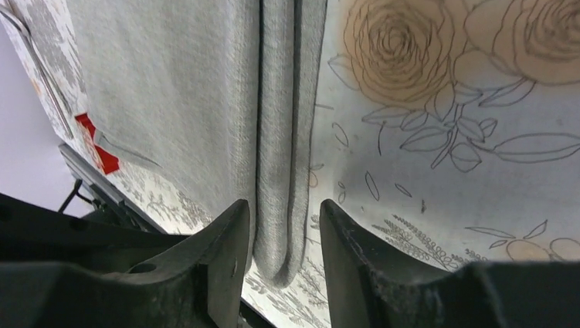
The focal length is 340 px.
[request] If I'm looking through this camera, how far away is the spot at x=350, y=316 (mm)?
[reply] 77 millimetres
[request] Could you estimate how much farther the spot at x=428, y=215 is from the camera than the spot at x=490, y=114 (mm)?
[reply] 30 millimetres
[request] Need the closer of the spot at x=549, y=177 and the spot at x=133, y=179 to the camera.
[reply] The spot at x=549, y=177
[request] Is the spot at x=83, y=262 nearer than 110 millimetres to the camera or not?
[reply] No
